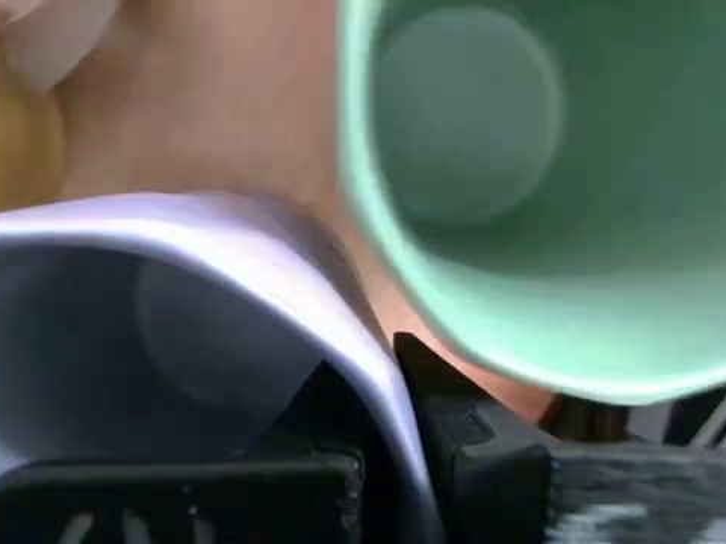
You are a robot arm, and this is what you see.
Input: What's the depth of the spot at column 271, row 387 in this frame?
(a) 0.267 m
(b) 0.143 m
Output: (b) 0.143 m
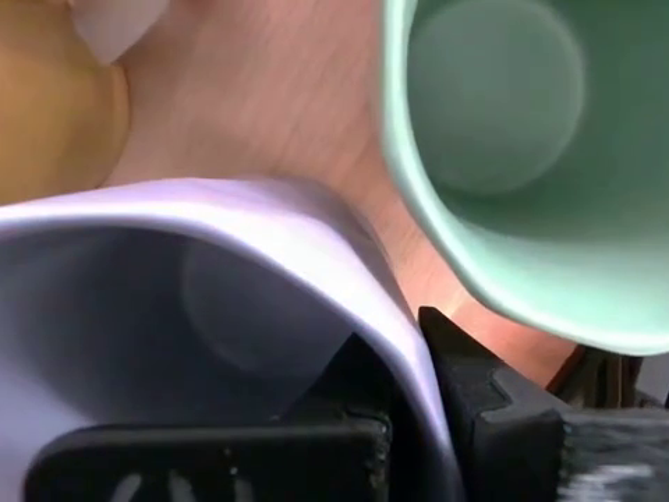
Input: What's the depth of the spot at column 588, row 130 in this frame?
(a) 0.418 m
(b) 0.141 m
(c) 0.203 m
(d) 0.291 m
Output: (b) 0.141 m
